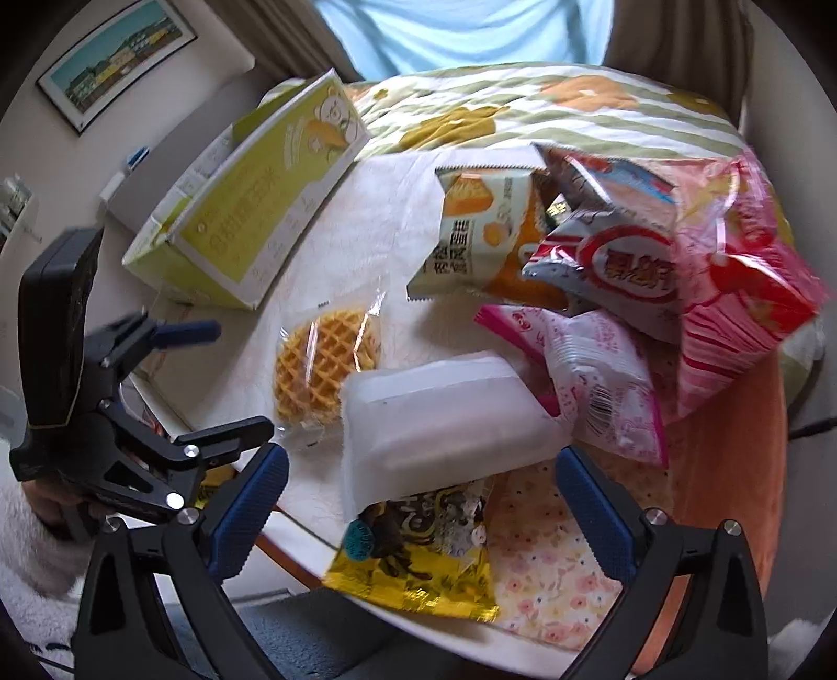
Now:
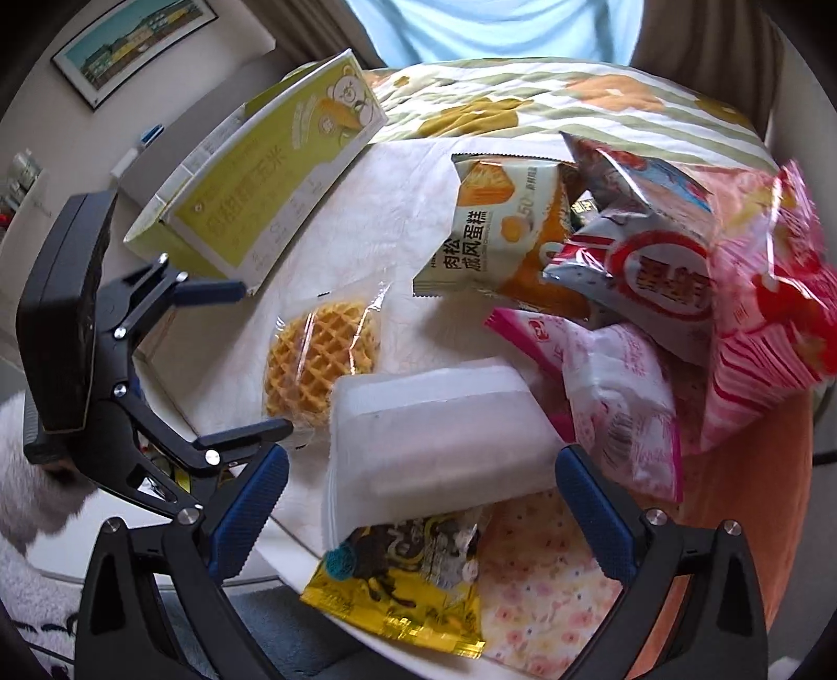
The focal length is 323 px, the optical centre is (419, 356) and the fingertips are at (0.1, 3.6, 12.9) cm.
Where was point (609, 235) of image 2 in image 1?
[578, 233]
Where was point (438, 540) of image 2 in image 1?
[447, 511]
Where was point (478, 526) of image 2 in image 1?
[482, 496]
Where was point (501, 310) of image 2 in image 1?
[487, 307]
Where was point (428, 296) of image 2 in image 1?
[422, 300]
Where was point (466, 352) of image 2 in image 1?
[459, 348]
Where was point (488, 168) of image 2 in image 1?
[468, 181]
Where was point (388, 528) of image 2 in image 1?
[401, 505]
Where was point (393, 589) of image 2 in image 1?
[409, 563]
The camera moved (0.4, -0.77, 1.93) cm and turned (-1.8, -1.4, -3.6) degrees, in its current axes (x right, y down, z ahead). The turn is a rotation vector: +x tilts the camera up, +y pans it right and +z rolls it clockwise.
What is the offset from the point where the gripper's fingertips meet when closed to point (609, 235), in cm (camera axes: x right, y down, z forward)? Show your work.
Match in image 1: (578, 233)
Lens distortion: too large to triangulate
Estimated depth ≈ 11.4 cm
Right of the camera ≈ 8.2 cm
Down from the camera ≈ -5.2 cm
From the fingertips = (right, down, depth) - fingertips = (8.2, -5.2, 11.4) - (0.1, 3.6, 12.9) = (8.1, -8.8, -1.5) cm
Would closing now pinch that exact spot? no
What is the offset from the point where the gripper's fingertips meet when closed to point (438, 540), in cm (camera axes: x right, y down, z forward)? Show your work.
Match in image 1: (447, 511)
Lens distortion: too large to triangulate
Estimated depth ≈ 11.2 cm
Right of the camera ≈ 0.8 cm
Down from the camera ≈ 7.2 cm
From the fingertips = (right, down, depth) - fingertips = (0.8, 7.2, 11.2) - (0.1, 3.6, 12.9) = (0.7, 3.6, -1.7) cm
Would closing now pinch that exact spot? no
